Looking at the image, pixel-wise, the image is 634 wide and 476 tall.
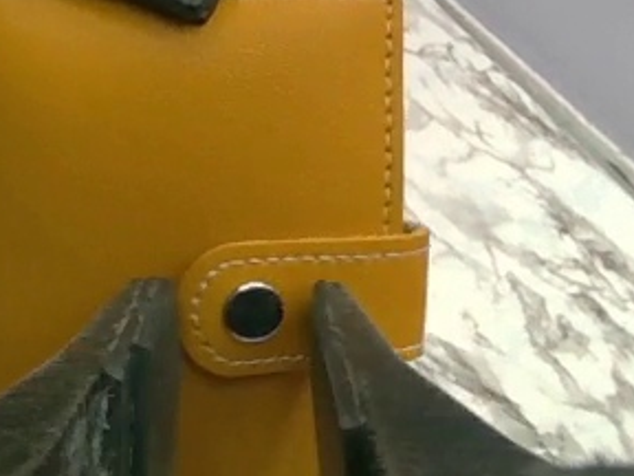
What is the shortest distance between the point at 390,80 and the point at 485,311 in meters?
0.455

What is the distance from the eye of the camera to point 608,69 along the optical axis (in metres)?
0.788

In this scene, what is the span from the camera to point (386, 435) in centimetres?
8.6

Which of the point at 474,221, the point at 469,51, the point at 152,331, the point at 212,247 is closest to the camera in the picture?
the point at 152,331

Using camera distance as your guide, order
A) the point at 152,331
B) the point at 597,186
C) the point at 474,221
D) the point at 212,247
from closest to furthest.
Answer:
1. the point at 152,331
2. the point at 212,247
3. the point at 474,221
4. the point at 597,186

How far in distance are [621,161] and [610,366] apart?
0.242 metres

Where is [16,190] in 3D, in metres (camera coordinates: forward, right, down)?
(0.139, -0.044, -0.007)

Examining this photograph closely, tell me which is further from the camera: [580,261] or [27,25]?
[580,261]

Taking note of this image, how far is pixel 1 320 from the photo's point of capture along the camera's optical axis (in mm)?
139

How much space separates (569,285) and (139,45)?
527mm

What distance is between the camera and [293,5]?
144 millimetres

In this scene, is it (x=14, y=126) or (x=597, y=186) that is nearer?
(x=14, y=126)

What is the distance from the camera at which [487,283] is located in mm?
607

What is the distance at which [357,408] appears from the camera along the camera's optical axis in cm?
9.4

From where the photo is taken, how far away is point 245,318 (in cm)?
14.1

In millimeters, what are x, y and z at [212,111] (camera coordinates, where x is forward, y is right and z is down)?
(143, -16, -19)

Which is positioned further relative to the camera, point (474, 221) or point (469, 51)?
point (469, 51)

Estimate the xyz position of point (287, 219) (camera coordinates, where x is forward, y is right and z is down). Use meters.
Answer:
(0.144, -0.005, -0.003)

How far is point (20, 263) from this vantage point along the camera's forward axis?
0.139 m

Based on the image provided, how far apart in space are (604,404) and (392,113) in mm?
454

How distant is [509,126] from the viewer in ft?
2.481

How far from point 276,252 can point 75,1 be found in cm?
4.8

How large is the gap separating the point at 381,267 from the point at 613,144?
691mm
